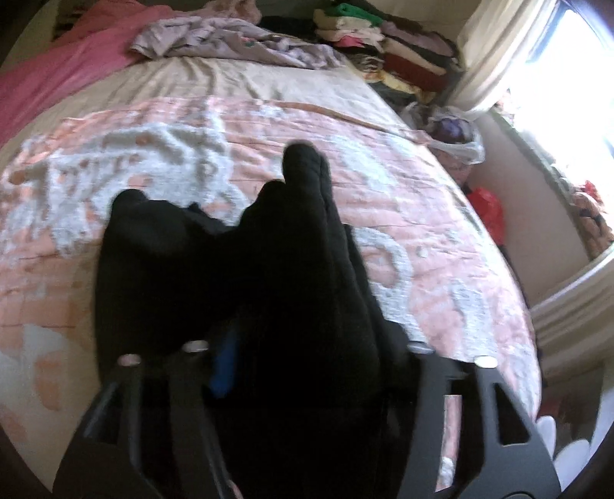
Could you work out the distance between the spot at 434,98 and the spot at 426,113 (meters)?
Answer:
0.30 m
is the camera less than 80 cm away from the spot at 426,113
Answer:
no
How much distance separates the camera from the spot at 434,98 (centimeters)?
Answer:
122 cm
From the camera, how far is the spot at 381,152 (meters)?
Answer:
0.40 m
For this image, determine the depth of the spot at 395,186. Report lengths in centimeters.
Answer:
34 cm
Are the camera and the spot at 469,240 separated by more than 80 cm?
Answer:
no
